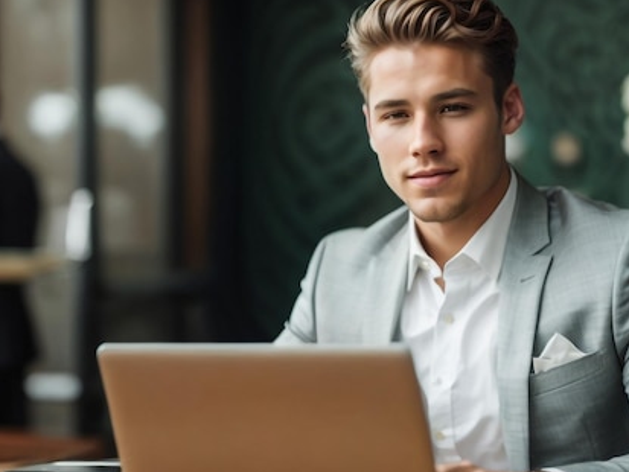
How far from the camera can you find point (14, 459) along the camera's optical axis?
319cm

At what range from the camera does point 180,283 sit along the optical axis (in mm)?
6665

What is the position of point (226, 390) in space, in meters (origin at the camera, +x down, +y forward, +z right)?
(0.17, 1.54, -0.10)

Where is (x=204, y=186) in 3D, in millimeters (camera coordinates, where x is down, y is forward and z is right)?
(-237, 6854, -524)

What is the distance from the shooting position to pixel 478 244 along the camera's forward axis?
7.47ft

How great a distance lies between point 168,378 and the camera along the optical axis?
1.57 meters

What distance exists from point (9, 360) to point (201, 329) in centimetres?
186

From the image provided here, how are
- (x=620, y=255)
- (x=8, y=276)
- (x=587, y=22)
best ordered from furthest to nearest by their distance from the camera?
(x=587, y=22) → (x=8, y=276) → (x=620, y=255)

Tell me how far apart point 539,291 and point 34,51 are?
169 inches

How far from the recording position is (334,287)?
240cm

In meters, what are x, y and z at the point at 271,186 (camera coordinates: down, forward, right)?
(-0.24, 7.03, -0.21)

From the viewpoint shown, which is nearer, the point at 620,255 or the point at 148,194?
the point at 620,255

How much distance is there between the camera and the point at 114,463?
2.14 metres

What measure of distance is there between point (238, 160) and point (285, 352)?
5648 mm

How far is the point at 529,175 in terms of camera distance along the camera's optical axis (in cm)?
624

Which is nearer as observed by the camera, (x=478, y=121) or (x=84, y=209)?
(x=478, y=121)

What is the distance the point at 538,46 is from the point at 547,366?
4.31 m

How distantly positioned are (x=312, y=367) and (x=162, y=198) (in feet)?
17.1

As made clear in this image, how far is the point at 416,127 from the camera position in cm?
212

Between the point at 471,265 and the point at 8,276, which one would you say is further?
the point at 8,276

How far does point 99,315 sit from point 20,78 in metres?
1.05

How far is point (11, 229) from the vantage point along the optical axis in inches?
200

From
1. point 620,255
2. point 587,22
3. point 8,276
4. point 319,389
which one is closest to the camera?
point 319,389
